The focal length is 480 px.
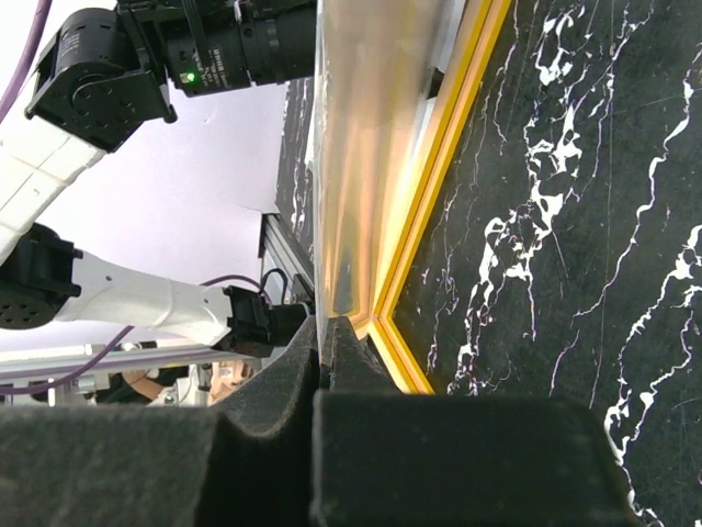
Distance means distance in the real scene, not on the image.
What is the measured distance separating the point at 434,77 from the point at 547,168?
0.438 feet

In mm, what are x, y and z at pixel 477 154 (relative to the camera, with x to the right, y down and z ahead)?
(96, -83, 362)

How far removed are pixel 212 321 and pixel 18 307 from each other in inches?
8.18

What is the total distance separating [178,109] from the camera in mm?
794

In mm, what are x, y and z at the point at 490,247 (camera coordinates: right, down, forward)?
(103, -12, 351)

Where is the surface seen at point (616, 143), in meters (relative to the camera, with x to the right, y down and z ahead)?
(0.145, -0.065, 0.257)

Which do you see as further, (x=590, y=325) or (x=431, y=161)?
(x=431, y=161)

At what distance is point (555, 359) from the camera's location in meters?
0.298

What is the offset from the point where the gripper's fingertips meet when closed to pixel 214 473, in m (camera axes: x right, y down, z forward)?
(-0.003, -0.002, -0.110)

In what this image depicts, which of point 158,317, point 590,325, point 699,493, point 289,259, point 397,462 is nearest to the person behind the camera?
point 397,462

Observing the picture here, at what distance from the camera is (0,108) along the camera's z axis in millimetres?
339

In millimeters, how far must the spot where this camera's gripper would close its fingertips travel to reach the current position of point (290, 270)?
676

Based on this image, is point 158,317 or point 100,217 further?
point 100,217

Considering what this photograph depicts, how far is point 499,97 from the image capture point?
338 mm

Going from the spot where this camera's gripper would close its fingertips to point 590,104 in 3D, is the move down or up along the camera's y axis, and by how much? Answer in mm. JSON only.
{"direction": "up", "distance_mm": 110}

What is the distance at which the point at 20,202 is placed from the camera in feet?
1.198

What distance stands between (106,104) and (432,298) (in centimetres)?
29.0

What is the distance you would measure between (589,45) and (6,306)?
0.508 metres

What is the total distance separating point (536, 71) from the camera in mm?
307

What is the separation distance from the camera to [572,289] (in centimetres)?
28.5

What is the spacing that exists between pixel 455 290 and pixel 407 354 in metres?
0.097

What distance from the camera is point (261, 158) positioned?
88.4cm

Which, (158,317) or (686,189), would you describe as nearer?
(686,189)

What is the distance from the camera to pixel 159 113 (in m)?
0.323

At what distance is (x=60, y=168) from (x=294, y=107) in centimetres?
47.5

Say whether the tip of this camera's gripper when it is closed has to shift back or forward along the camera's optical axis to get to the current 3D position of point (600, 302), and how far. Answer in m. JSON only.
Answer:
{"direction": "forward", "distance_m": 0.119}

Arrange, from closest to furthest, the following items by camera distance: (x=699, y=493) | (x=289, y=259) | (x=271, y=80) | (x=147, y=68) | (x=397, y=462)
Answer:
(x=397, y=462) < (x=699, y=493) < (x=147, y=68) < (x=271, y=80) < (x=289, y=259)
